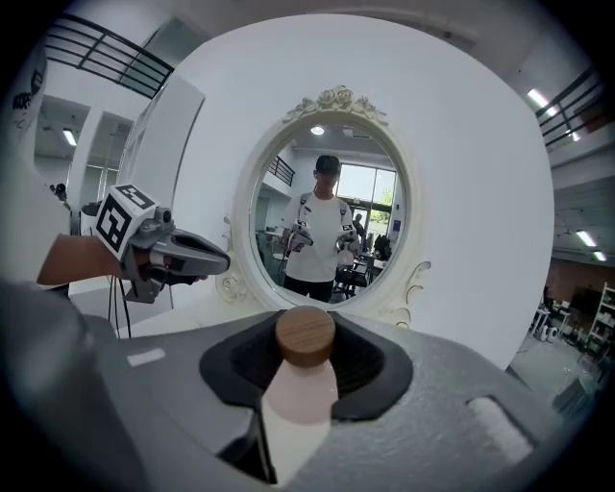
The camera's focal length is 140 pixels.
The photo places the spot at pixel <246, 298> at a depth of 18.0 inches.
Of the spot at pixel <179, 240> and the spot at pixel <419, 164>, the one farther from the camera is the spot at pixel <419, 164>.
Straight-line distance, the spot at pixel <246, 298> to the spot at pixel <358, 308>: 14.1 inches.
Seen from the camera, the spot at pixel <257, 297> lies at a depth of 16.8 inches.
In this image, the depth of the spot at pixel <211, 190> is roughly 19.1 inches.
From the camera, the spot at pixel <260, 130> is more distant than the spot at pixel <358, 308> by 2.2 inches.
